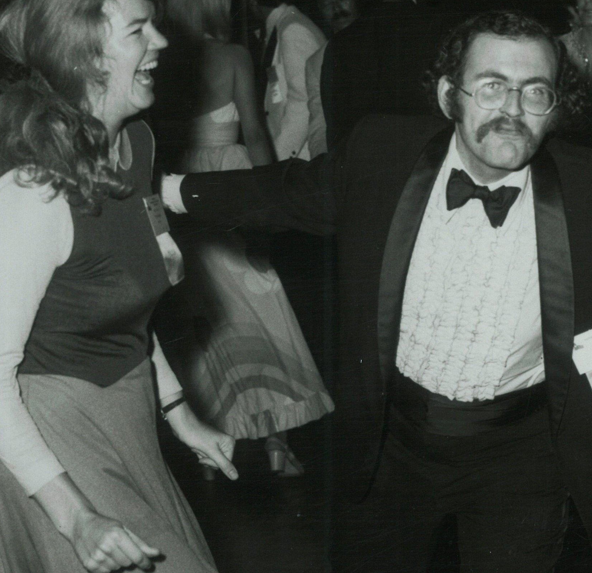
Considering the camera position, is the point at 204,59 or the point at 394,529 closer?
the point at 394,529

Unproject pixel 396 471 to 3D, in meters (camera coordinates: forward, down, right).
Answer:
(2.48, 0.43, 0.23)

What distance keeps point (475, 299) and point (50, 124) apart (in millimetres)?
993

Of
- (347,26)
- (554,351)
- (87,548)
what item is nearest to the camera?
(87,548)

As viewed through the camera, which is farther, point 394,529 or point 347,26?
point 347,26

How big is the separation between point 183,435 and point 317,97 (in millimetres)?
2500

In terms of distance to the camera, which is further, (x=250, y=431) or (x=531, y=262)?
(x=250, y=431)

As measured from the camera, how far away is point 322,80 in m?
4.05

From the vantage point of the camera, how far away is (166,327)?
4222 millimetres

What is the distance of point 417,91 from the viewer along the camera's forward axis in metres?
3.77

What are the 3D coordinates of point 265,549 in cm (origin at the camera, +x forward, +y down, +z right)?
(365, 90, -10)

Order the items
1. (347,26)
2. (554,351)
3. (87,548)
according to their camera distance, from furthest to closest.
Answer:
(347,26) > (554,351) > (87,548)

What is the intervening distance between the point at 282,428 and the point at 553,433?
1.91 meters

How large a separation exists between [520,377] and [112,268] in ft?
3.29

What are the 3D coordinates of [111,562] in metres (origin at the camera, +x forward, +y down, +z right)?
(1.68, 0.43, -0.29)

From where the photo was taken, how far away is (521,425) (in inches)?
95.0

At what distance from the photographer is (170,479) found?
6.72 ft

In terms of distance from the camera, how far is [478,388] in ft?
7.70

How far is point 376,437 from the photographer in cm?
241

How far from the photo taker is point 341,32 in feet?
13.0

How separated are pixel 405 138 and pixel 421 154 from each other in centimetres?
7

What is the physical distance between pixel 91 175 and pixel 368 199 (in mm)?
753

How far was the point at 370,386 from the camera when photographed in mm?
2374
